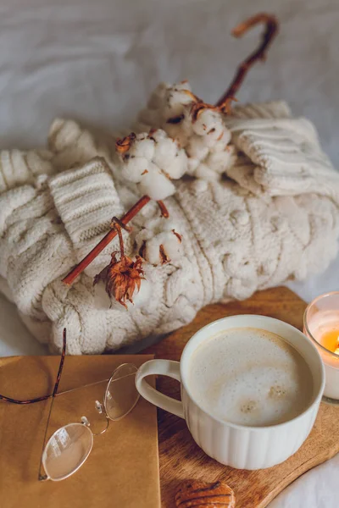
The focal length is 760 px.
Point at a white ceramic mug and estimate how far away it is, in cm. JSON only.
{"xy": [232, 433], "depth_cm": 51.3}
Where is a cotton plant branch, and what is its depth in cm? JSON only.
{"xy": [144, 199], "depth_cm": 62.2}
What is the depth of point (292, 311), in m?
0.685
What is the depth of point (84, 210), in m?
0.635
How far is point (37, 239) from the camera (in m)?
0.637
